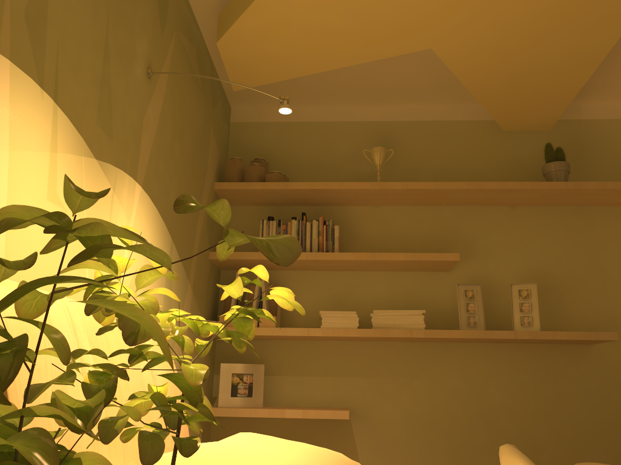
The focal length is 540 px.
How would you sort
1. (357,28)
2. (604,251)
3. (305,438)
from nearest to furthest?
(357,28) → (305,438) → (604,251)

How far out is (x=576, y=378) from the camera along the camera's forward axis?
291cm

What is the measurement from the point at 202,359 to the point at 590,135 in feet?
8.64

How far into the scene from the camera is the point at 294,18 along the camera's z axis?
2218 millimetres

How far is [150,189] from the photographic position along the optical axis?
199 cm

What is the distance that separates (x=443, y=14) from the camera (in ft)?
7.13

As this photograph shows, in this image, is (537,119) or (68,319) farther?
(537,119)

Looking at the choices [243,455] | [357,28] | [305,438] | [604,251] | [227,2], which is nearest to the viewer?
[243,455]

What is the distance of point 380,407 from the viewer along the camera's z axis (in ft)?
9.59

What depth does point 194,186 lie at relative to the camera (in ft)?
8.51

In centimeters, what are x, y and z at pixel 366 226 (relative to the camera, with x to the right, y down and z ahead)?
(33, -4, 320)

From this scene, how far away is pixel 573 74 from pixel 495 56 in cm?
44

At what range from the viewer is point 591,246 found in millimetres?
3097

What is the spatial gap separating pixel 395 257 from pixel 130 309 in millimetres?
2517

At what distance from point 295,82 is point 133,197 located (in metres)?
1.61

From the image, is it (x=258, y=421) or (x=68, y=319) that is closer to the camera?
(x=68, y=319)

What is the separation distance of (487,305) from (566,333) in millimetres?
459

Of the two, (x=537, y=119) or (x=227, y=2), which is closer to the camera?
(x=227, y=2)

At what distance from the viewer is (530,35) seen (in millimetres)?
2296

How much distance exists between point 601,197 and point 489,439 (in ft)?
4.84

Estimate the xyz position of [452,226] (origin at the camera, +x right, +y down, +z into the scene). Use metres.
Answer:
(0.84, -0.03, 3.17)

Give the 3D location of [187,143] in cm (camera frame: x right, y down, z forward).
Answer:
(-57, -41, 247)

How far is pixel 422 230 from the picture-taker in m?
3.18
